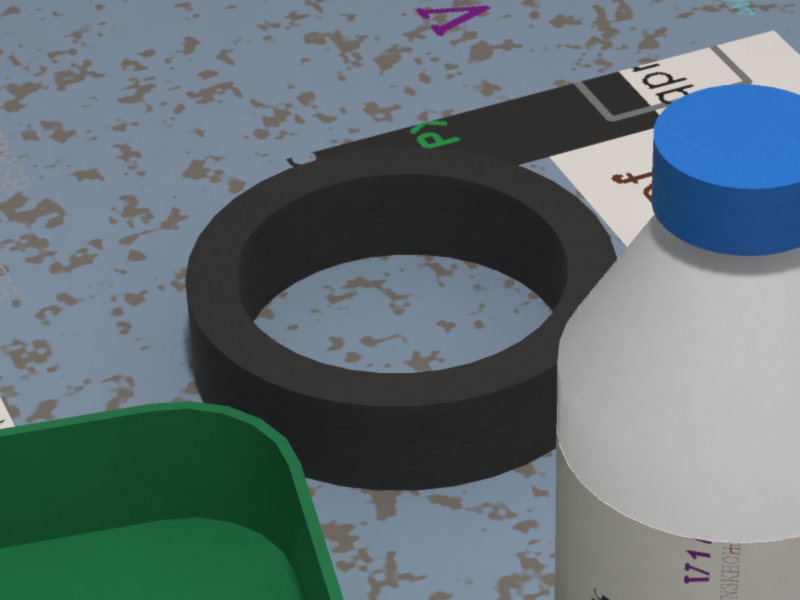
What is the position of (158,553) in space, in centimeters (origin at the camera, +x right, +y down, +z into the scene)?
(-5.1, 5.4, 57.6)

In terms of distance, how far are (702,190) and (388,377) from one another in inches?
6.83

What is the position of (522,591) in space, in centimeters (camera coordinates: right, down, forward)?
(2.6, 6.1, 56.8)

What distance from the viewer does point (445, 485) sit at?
0.595 m

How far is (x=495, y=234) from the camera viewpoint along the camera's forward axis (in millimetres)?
651

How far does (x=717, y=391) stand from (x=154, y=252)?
258 millimetres

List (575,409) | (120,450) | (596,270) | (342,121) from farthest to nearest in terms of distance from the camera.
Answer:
(342,121) > (596,270) > (120,450) > (575,409)

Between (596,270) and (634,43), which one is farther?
(634,43)

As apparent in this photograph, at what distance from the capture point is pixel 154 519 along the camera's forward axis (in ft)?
1.916

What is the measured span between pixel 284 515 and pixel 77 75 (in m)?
0.207

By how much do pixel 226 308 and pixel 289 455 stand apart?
0.065 metres

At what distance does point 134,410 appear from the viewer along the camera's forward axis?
0.566 metres

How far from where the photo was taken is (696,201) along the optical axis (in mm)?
427

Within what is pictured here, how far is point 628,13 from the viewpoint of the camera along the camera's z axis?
0.751 meters

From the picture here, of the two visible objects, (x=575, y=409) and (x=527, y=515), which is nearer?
(x=575, y=409)

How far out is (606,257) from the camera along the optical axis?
62.0 cm

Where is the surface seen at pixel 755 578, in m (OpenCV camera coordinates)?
(0.059, 0.046, 0.452)

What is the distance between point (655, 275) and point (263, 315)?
21.8 centimetres

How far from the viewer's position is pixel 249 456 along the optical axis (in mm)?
568

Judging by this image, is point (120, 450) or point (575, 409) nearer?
point (575, 409)

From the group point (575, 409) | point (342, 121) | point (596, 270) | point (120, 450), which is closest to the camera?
point (575, 409)

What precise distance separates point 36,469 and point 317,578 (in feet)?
0.234

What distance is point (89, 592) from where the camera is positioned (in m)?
0.567
